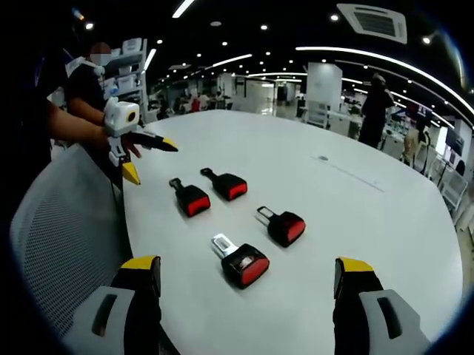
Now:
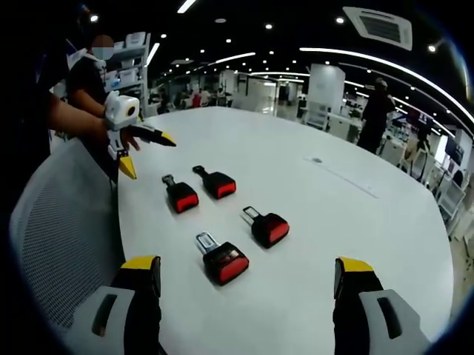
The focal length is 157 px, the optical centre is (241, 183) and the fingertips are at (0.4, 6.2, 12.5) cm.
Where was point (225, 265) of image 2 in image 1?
[246, 267]
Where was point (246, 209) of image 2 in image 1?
[260, 209]
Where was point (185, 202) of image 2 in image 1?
[196, 205]
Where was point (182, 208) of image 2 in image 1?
[194, 212]
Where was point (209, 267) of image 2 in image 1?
[229, 271]
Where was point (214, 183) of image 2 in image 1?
[224, 184]
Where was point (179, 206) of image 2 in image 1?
[190, 210]
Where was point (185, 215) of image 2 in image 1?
[197, 218]
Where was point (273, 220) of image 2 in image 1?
[289, 218]
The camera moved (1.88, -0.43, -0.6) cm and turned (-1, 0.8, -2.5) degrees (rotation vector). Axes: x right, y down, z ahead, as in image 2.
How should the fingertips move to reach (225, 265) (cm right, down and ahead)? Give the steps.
Same point in image 1: (246, 267)
Lens distortion: too large to triangulate
Depth by eye ≈ 17.4 cm
Right of the camera ≈ -2.0 cm
Down from the camera ≈ 10.0 cm
Offset = (right, down, depth) − fingertips = (-2.0, 10.0, 17.4) − (0.4, 6.2, 12.5) = (-2.4, 3.8, 4.9) cm
Is that point where the fingertips would close? no
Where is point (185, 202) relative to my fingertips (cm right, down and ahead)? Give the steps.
Same point in image 1: (196, 205)
Lens distortion: small
With the camera's turn undone = (196, 205) rotated by (1, -0.8, 2.5) degrees = (193, 200)
Parallax in x = 193 − 185 = 8 px, too small to triangulate
Depth by eye ≈ 28.0 cm
Right of the camera ≈ -10.5 cm
Down from the camera ≈ 3.5 cm
Offset = (right, down, depth) − fingertips = (-10.5, 3.5, 28.0) − (0.4, 6.2, 12.5) = (-10.9, -2.7, 15.5) cm
Is that point where the fingertips would close? no
